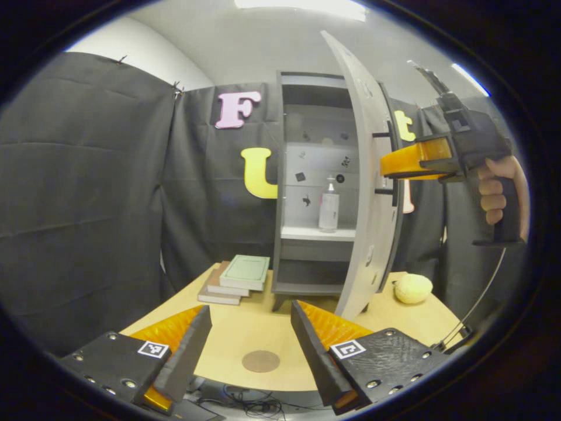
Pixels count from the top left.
How far is the light wooden tabletop located at 240,332 from where the picture was taken? Round it. 48 centimeters
distance camera the spot at pixel 350,169
Round it. 81 centimeters
Depth ordering question: the spot at pixel 263,250 in front of the spot at pixel 291,124 relative to the camera? Answer yes or no. no
